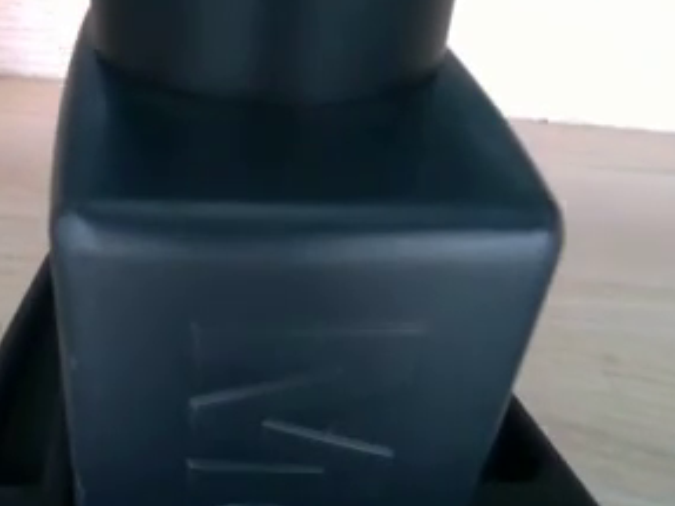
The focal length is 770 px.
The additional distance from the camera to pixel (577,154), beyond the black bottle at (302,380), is 12.7 inches.
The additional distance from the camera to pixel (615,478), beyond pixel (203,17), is 6.0 inches.
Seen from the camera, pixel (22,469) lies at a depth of 3.1 inches.
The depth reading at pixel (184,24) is 2.4 inches.
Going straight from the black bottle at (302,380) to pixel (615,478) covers 6.9 inches.
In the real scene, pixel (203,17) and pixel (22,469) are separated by 2.0 inches, point to point.
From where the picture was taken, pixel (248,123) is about 2.5 inches away.
